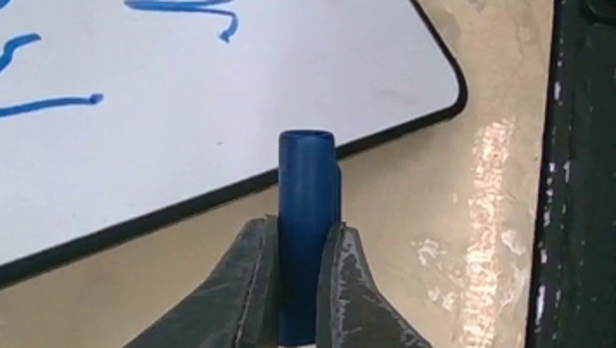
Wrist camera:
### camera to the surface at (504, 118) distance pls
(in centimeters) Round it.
39 cm.

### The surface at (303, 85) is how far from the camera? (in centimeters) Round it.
30 cm.

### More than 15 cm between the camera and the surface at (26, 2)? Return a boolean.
True

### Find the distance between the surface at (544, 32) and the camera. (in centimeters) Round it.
40 cm.

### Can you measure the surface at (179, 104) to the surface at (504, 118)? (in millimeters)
195 mm.

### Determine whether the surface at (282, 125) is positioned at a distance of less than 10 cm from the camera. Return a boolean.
False

